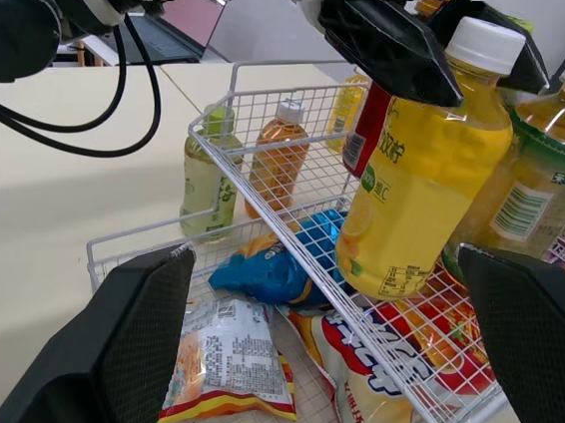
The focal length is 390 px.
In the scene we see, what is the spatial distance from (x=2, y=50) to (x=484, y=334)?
285mm

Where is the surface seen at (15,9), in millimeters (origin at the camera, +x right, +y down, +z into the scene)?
(-149, -113, 225)

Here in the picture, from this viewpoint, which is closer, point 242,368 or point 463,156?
point 463,156

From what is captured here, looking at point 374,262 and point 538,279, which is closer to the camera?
point 538,279

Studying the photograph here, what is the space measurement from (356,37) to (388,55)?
17mm

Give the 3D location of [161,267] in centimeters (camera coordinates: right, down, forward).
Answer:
(-2.4, 1.1, 7.9)

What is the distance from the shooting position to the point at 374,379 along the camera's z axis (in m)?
0.28

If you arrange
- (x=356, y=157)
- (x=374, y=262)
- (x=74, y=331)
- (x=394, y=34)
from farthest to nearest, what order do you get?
(x=356, y=157) > (x=374, y=262) > (x=394, y=34) > (x=74, y=331)

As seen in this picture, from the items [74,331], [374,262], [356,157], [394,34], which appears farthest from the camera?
[356,157]

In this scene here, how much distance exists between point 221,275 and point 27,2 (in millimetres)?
254

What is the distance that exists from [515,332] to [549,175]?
0.17m

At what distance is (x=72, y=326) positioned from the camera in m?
0.06

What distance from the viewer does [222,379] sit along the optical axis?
28.4 centimetres

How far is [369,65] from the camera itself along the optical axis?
0.18 metres

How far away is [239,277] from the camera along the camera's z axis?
0.35 meters

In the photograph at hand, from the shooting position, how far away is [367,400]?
0.890 feet

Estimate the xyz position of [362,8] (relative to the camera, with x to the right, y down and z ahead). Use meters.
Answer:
(0.034, -0.084, 0.162)

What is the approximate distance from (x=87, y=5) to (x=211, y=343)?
244mm

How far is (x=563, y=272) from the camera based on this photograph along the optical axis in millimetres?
72

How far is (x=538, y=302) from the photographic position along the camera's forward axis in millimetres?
68

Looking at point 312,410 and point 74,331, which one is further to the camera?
point 312,410

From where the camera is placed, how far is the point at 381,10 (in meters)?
0.16

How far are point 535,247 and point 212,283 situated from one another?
284mm
